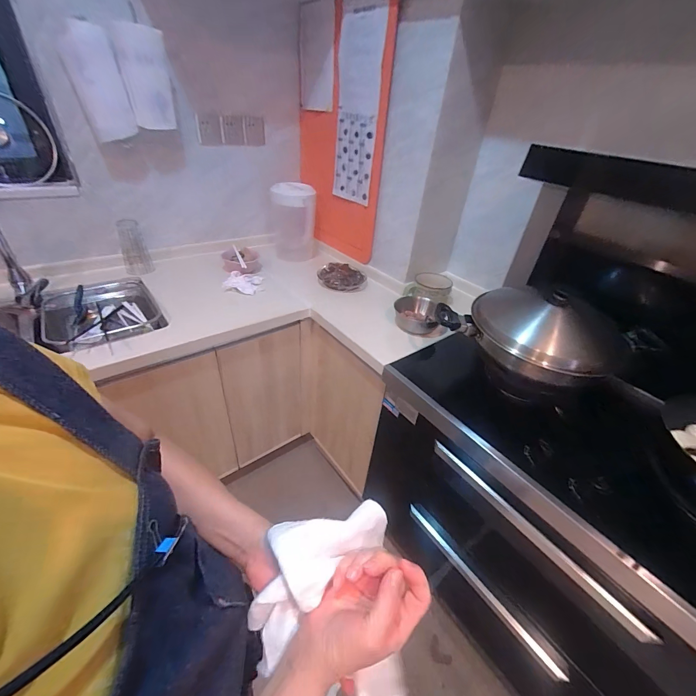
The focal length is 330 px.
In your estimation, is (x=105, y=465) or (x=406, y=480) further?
(x=406, y=480)

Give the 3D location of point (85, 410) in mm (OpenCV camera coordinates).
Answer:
(-189, 45, 237)

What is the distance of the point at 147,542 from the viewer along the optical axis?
237mm

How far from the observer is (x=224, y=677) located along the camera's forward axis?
0.265 meters

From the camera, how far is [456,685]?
992 mm

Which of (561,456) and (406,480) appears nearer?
(561,456)

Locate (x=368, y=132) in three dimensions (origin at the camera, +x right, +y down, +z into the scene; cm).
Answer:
(7.1, -73.6, 112.1)

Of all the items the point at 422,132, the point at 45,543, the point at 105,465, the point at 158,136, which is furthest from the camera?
the point at 158,136

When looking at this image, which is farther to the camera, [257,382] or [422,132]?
[257,382]

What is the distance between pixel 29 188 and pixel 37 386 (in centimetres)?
137.4

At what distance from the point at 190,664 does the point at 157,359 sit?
2.676 ft

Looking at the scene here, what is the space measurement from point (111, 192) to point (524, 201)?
144.2 centimetres

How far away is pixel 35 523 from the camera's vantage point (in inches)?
7.26

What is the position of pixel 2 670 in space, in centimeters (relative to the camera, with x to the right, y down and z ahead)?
(-15.7, 14.7, 15.0)

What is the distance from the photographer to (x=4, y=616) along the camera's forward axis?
15.8cm

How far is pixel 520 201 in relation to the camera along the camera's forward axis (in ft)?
3.464

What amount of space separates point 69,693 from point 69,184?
4.872ft

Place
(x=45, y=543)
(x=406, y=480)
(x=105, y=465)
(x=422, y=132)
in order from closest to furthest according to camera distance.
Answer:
(x=45, y=543) → (x=105, y=465) → (x=422, y=132) → (x=406, y=480)

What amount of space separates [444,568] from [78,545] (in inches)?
53.73

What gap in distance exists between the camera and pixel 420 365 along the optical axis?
106.0cm

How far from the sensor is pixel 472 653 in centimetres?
104.2

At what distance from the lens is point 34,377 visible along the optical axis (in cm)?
21.3

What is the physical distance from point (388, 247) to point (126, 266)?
1011 mm
